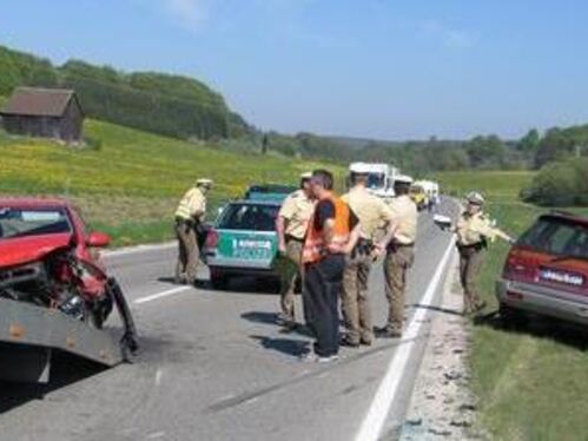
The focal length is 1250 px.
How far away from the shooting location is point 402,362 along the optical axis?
12576 mm

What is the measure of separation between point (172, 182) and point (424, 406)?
204 feet

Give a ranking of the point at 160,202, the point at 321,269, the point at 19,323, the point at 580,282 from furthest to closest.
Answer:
1. the point at 160,202
2. the point at 580,282
3. the point at 321,269
4. the point at 19,323

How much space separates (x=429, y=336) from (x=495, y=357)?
188 cm

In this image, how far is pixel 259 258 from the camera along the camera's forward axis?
19.4m

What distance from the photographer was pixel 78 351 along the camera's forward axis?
9.88 meters

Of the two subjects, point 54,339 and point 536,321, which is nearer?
point 54,339

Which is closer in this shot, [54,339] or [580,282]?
[54,339]

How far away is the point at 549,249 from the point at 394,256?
6.46ft

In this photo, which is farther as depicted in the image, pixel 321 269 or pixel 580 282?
pixel 580 282

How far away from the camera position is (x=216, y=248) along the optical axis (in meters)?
19.5

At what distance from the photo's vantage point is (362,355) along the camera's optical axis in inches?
511

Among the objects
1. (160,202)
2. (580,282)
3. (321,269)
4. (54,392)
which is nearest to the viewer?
(54,392)

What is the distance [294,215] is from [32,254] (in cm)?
547

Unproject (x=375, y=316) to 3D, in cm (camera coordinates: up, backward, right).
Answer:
(-129, -1685, 110)

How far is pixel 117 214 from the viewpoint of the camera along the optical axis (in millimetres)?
43461

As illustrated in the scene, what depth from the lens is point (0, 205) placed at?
1230 cm

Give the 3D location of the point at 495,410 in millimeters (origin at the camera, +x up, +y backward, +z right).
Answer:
(-1505, -9904, 1593)

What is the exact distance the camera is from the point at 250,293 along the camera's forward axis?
19.6m

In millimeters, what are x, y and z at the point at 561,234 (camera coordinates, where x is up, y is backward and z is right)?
(-173, -15976, 3408)

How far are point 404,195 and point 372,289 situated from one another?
611 centimetres

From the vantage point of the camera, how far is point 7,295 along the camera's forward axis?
8817 mm

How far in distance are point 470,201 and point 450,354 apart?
4.43 metres
